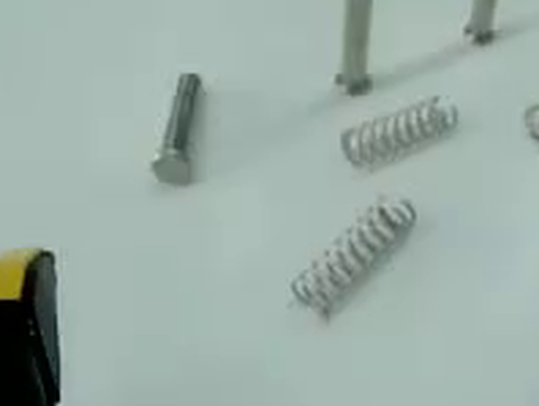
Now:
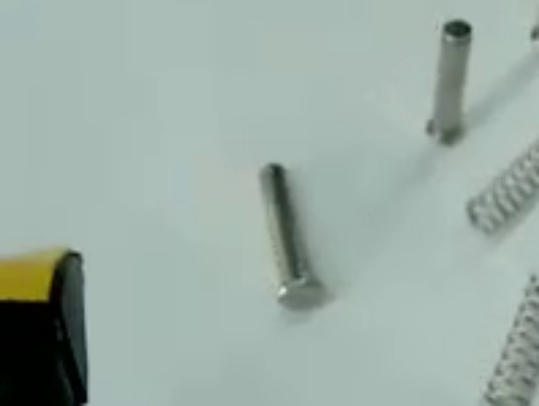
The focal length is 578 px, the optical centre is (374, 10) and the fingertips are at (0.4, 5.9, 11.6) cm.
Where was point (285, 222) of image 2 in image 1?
[185, 112]
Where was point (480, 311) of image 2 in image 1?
[324, 222]
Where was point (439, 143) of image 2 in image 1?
[346, 93]
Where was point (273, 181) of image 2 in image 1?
[189, 84]
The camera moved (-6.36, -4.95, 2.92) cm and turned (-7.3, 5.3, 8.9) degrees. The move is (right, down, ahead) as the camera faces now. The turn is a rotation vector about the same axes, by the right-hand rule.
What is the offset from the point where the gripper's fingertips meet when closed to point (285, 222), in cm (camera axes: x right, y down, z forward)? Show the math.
In image 1: (185, 112)
Lens distortion: significant, but it mostly cancels in the depth
With the camera's turn undone = (185, 112) rotated by (7.3, -5.3, -8.9) degrees = (141, 72)
Shift in y = 72 - 222 = -150 px
Pixels from centre = 72 - 10 = 62 px
Depth = (focal length × move down - pixels from centre × move ahead) / shift = (578 × (-4.95) - 62 × 2.92) / (-150) = (-2861.1 - 181.04) / (-150) = -3042.14 / (-150) = 20.3 cm
Right of the camera ≈ -3.3 cm
Down from the camera ≈ 7.9 cm
Offset = (right, down, depth) - fingertips = (-3.3, 7.9, 20.3) - (0.4, 5.9, 11.6) = (-3.7, 2.0, 8.7) cm
Would closing now pinch that exact spot? no
